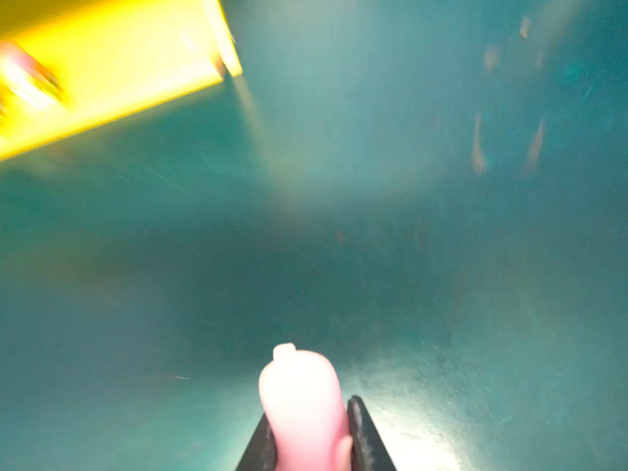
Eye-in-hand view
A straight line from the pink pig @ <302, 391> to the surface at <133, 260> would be 230 mm long.
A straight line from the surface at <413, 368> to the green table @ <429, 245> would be 94 mm long.
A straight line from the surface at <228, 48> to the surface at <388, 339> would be 281 mm long.
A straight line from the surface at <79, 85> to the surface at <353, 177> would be 303 mm long.
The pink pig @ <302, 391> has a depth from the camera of 77 mm.
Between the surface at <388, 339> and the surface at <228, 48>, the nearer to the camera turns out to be the surface at <388, 339>.
